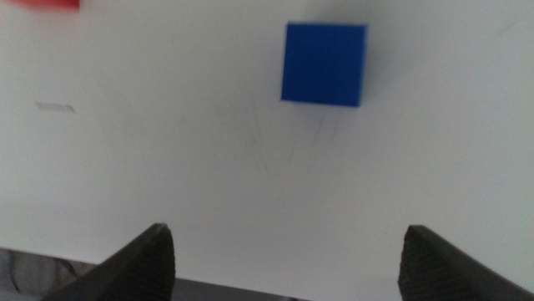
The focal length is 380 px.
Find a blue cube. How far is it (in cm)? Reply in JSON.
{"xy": [325, 46], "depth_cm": 24.3}
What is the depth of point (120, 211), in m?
0.355
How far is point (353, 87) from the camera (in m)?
0.239
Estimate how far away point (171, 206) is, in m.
0.341
